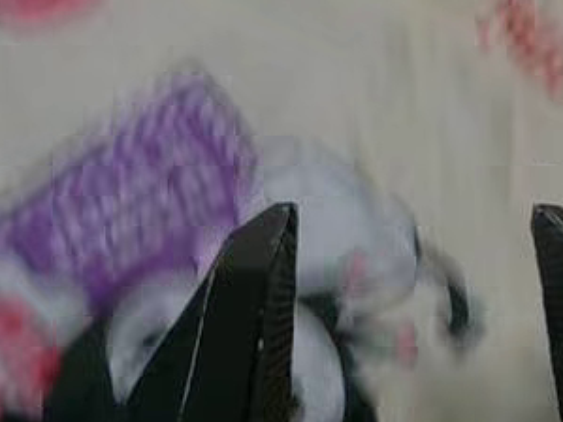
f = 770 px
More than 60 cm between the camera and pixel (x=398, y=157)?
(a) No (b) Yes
a
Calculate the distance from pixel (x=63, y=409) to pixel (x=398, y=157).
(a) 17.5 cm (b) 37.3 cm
a
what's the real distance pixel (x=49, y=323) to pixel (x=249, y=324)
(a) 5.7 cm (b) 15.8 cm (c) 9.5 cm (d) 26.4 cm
d
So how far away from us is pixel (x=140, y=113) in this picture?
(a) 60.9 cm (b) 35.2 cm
b
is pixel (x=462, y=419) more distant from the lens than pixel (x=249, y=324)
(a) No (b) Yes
b
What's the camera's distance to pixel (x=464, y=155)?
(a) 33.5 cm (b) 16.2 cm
a
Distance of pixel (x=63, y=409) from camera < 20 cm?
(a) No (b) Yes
a
